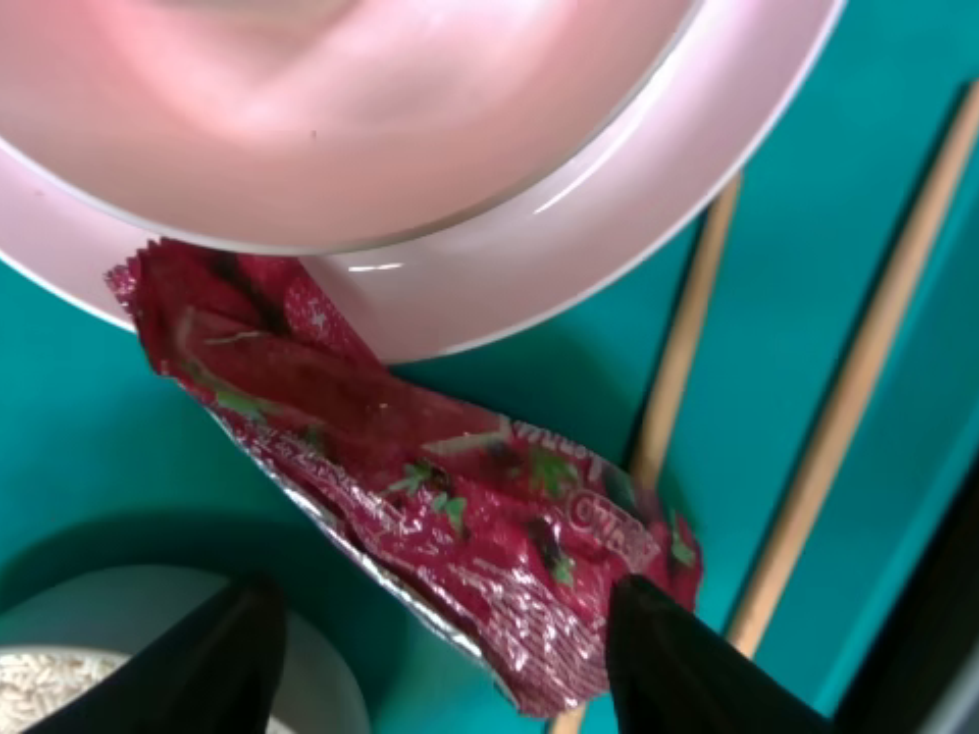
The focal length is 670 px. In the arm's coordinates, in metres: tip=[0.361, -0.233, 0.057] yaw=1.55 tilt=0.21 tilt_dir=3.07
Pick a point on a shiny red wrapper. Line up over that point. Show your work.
Shiny red wrapper: at (406, 459)
Where the gripper would land: (441, 530)
Error right in the image ≈ -0.005 m
Error up in the image ≈ 0.014 m
Image right, in the arm's axes = (cos(yaw), sin(yaw)) = (cos(1.55), sin(1.55)) = (0.021, 1.000)
Image up, in the arm's axes = (-sin(yaw), cos(yaw)) = (-1.000, 0.021)
Move = error right · image right + error up · image up = -0.005 · (0.021, 1.000) + 0.014 · (-1.000, 0.021) = (-0.014, -0.005) m
Target = tip + move = (0.361, -0.233) + (-0.014, -0.005) = (0.347, -0.238) m
Length of the move = √((-0.014)² + (-0.005)²) = 0.015 m
Lined up before moving (within 0.02 m)? 0.015 < 0.02, so yes
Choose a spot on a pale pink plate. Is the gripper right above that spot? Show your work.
Pale pink plate: at (345, 141)
Where the gripper would land: (441, 530)
Error right in the image ≈ -0.019 m
Error up in the image ≈ 0.068 m
Image right, in the arm's axes = (cos(yaw), sin(yaw)) = (cos(1.55), sin(1.55)) = (0.021, 1.000)
Image up, in the arm's axes = (-sin(yaw), cos(yaw)) = (-1.000, 0.021)
Move = error right · image right + error up · image up = -0.019 · (0.021, 1.000) + 0.068 · (-1.000, 0.021) = (-0.068, -0.018) m
Target = tip + move = (0.361, -0.233) + (-0.068, -0.018) = (0.293, -0.251) m
Length of the move = √((-0.068)² + (-0.018)²) = 0.070 m
Lined up (within 0.02 m)? 0.070 ≥ 0.02, so no
